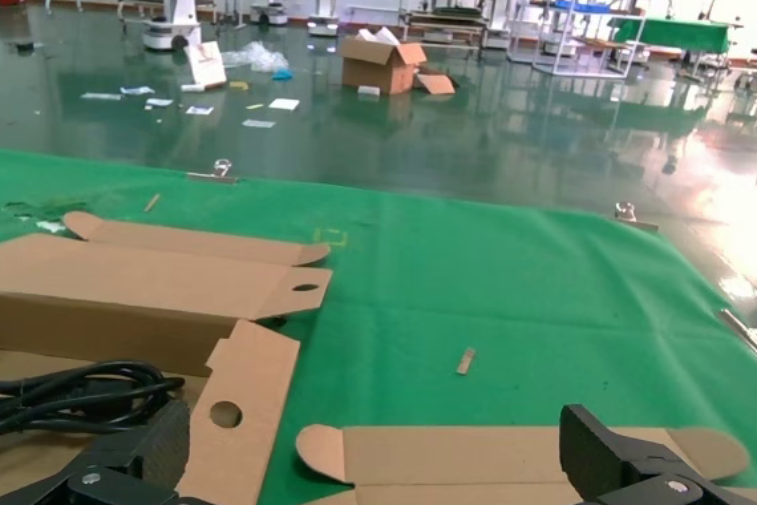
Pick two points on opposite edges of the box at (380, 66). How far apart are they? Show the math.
Physical size ≈ 58.7 cm
Edges: (343, 64), (413, 69)
Apparent size = √((413 − 343)² + (69 − 64)²) = 70 px
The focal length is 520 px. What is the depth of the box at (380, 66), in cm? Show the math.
Depth = focal length × physical size ÷ apparent size = 520 × 58.7 ÷ 70 = 436.1 cm
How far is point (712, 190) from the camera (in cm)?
287.1
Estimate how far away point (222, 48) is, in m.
5.241
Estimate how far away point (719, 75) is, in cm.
519.9
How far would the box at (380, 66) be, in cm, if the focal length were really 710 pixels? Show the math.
Depth = focal length × physical size ÷ apparent size = 710 × 58.7 ÷ 70 = 595.4 cm
